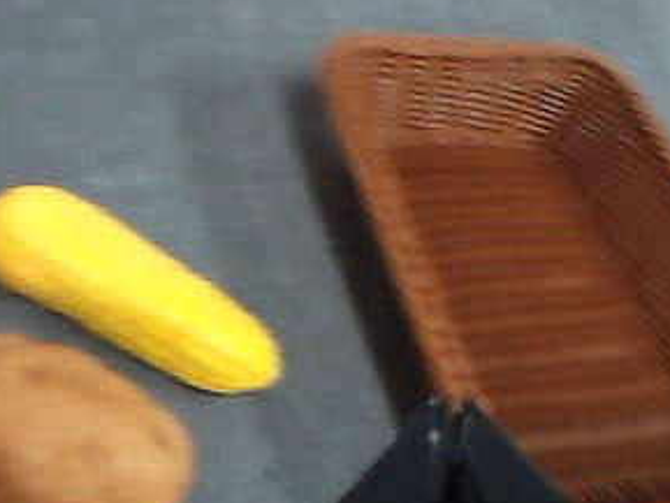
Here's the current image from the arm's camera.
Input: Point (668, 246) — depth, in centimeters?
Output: ~54.2 cm
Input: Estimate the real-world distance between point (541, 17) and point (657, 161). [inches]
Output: ~8.0 in
